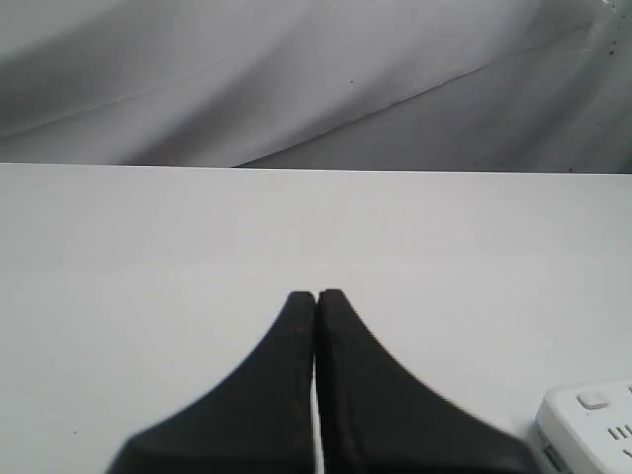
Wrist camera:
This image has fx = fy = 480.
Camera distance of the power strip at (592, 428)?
Approximately 11.4 in.
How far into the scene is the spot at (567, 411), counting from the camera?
Somewhere near 11.8 in.
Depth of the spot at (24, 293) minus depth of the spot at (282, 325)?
The gap is 13.1 in.
